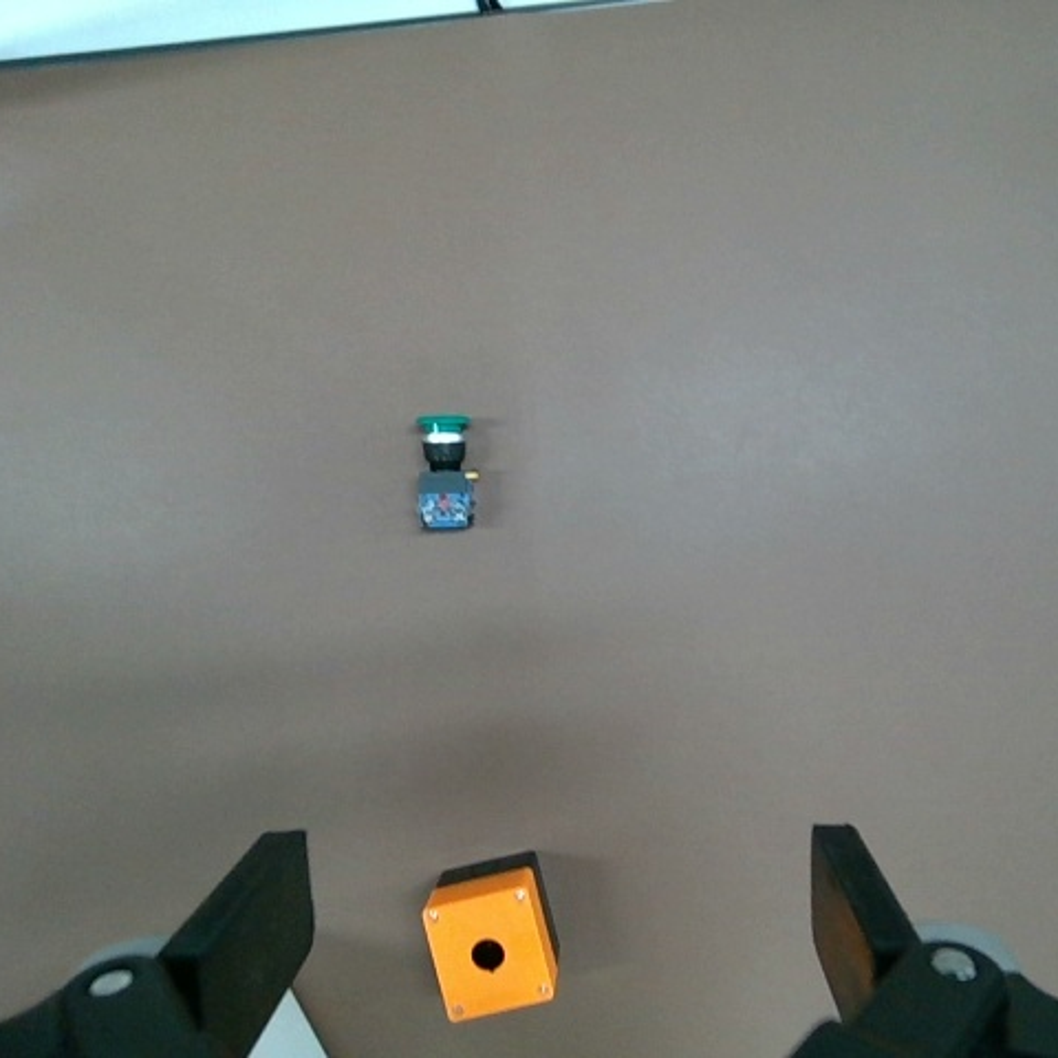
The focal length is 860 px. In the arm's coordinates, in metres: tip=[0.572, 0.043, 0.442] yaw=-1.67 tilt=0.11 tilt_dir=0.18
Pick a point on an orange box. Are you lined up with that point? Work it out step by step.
Orange box: at (492, 937)
Where the gripper would land: (616, 610)
Gap right in the picture ≈ -0.082 m
Gap up in the picture ≈ -0.207 m
Picture right, in the arm's axes = (cos(yaw), sin(yaw)) = (cos(-1.67), sin(-1.67)) = (-0.099, -0.995)
Picture up, in the arm's axes = (-sin(yaw), cos(yaw)) = (0.995, -0.099)
Move = gap right * picture right + gap up * picture up = -0.082 * (-0.099, -0.995) + (-0.207) * (0.995, -0.099) = (-0.198, 0.102) m
New position = tip + move = (0.572, 0.043) + (-0.198, 0.102) = (0.374, 0.145) m
Distance to move = sqrt((-0.198)^2 + 0.102^2) = 0.223 m
Lined up (within 0.02 m)? 0.223 >= 0.02, so no
